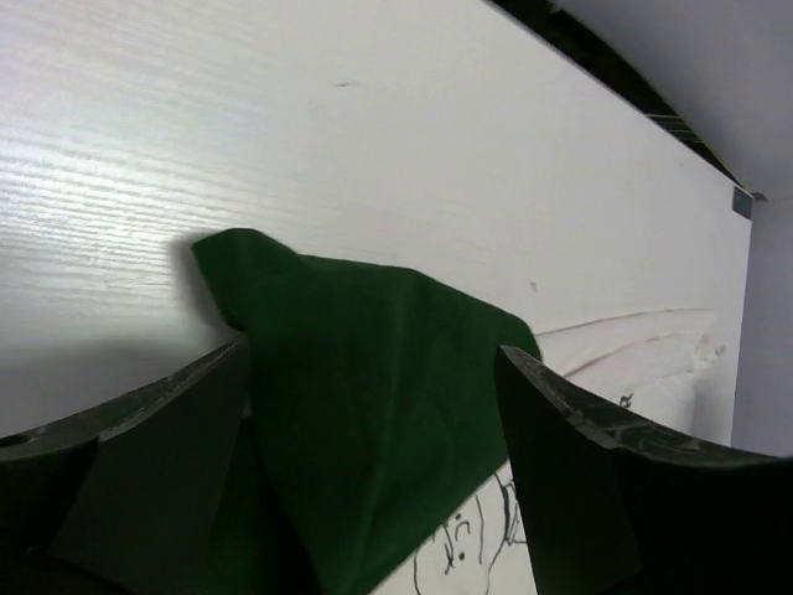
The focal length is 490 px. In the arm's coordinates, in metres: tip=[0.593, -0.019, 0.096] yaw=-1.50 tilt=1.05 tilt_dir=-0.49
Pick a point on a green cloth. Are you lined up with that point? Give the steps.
Green cloth: pixel (378, 424)
Spot straight below the gripper: (279, 338)
Offset right in the picture ≈ 0.045 m
Offset up in the picture ≈ -0.041 m
Picture right, in the arm's axes = (cos(yaw), sin(yaw)) = (cos(-1.50), sin(-1.50)) = (0.071, -0.997)
Picture up, in the arm's axes = (-sin(yaw), cos(yaw)) = (0.997, 0.071)
Move = offset right × picture right + offset up × picture up = 0.045 × (0.071, -0.997) + (-0.041) × (0.997, 0.071) = (-0.038, -0.048) m
Target = tip + move = (0.593, -0.019) + (-0.038, -0.048) = (0.555, -0.067) m
Length of the move = √((-0.038)² + (-0.048)²) = 0.061 m
Lined up (within 0.02 m)? 0.061 ≥ 0.02, so no
